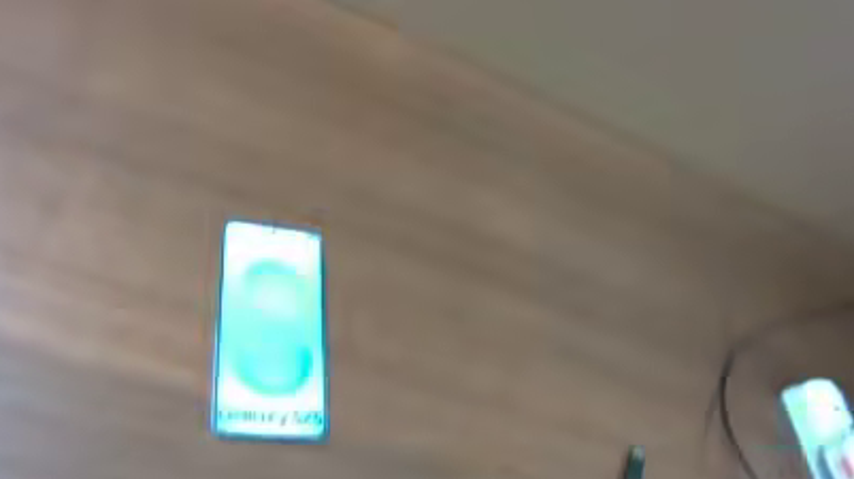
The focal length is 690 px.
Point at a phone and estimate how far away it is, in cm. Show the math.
Pixel: (267, 407)
Edges: (216, 332), (324, 332)
Size in pixels = 324 - 216 = 108 px
True size ≈ 7.0 cm
Depth = focal length * true size / size in pixels = 690 * 7.0 / 108 = 44.7 cm
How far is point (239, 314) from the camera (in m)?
0.44
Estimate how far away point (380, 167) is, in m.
0.55
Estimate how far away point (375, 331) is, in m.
0.48
